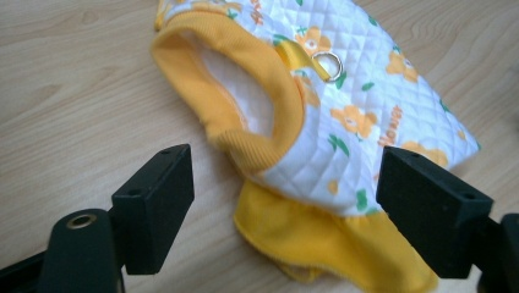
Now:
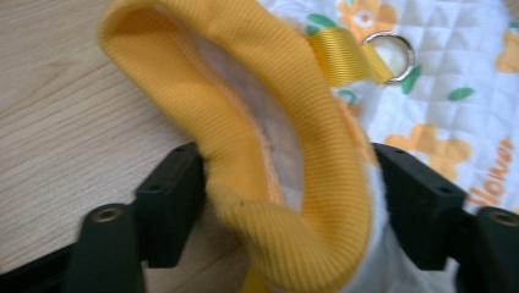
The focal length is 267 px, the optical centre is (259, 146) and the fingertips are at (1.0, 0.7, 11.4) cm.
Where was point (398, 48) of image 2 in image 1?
[333, 62]
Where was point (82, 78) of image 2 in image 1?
[125, 77]
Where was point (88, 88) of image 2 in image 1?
[130, 83]
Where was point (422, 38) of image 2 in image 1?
[346, 56]
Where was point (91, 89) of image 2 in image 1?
[132, 84]
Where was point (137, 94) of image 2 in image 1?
[163, 87]
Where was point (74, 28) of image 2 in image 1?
[118, 46]
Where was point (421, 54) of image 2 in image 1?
[346, 65]
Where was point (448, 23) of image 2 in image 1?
[359, 48]
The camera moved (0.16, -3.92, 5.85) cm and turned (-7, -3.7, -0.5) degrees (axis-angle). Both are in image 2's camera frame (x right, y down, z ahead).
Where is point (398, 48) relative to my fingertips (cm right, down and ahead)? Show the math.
In image 1: (333, 62)
Lens distortion: small
Without the rotation = (333, 62) rotated by (7, 3.7, 0.5) degrees = (357, 23)
Parallax in x = 357 - 398 = -41 px
Pixels from centre = 357 - 259 = 98 px
Depth = (focal length * move right - pixels from centre * move ahead) / parallax = (267 * 0.16 - 98 * 5.85) / (-41) = (42.72 - 573.3) / (-41) = -530.58 / (-41) = 12.9 cm
Right of the camera = (x - centre x) * depth / focal length = (398 - 259) * 12.9 / 267 = 6.7 cm
Down from the camera = (y - centre y) * depth / focal length = (48 - 146) * 12.9 / 267 = -4.7 cm
Offset = (right, down, depth) - fingertips = (6.7, -4.7, 12.9) - (1.0, 0.7, 11.4) = (5.7, -5.4, 1.5) cm
Between the fingers? no
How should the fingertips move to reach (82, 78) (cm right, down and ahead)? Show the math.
In image 1: (125, 77)
Lens distortion: small
Without the rotation = (125, 77) rotated by (7, 3.7, 0.5) degrees = (142, 42)
Parallax in x = 142 - 82 = 60 px
Pixels from centre = 142 - 259 = -117 px
Depth = (focal length * move right - pixels from centre * move ahead) / parallax = (267 * 0.16 - (-117) * 5.85) / 60 = (42.72 - (-684.45)) / 60 = 727.17 / 60 = 12.1 cm
Right of the camera = (x - centre x) * depth / focal length = (82 - 259) * 12.1 / 267 = -8.0 cm
Down from the camera = (y - centre y) * depth / focal length = (78 - 146) * 12.1 / 267 = -3.1 cm
Offset = (right, down, depth) - fingertips = (-8.0, -3.1, 12.1) - (1.0, 0.7, 11.4) = (-9.0, -3.8, 0.7) cm
Between the fingers? no
